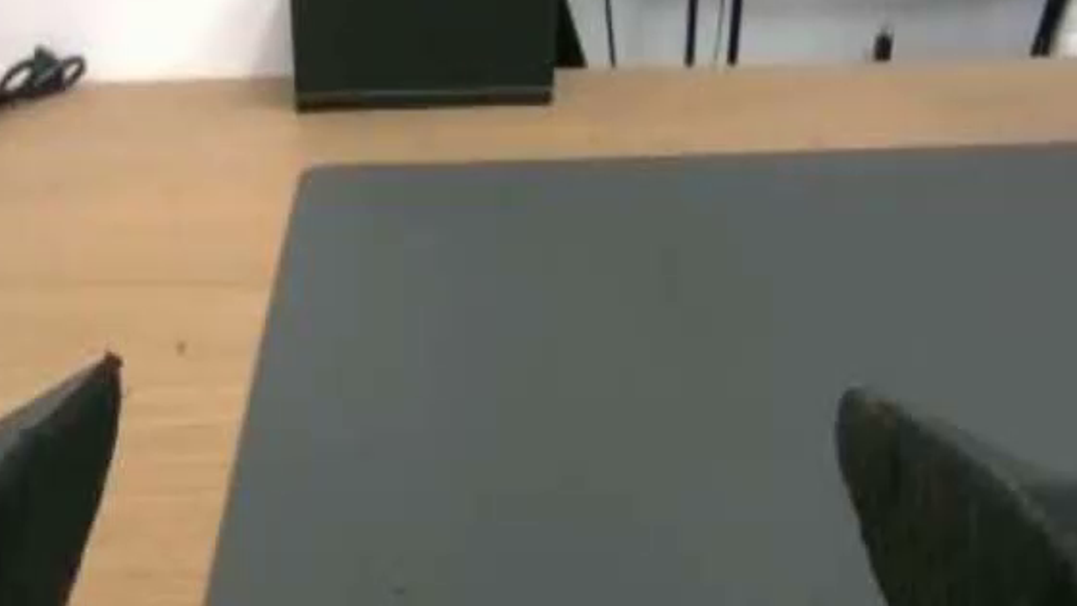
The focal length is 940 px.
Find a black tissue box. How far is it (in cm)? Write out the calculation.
Location: (400, 16)
Edges: (292, 18), (555, 14)
Apparent size = sqrt((555 - 292)^2 + (18 - 14)^2) = 263 px
Actual size: about 19.8 cm
Distance = focal length * actual size / apparent size = 940 * 19.8 / 263 = 70.8 cm
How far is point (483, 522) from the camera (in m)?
0.304
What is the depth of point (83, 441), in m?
0.118
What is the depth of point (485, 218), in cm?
50.8
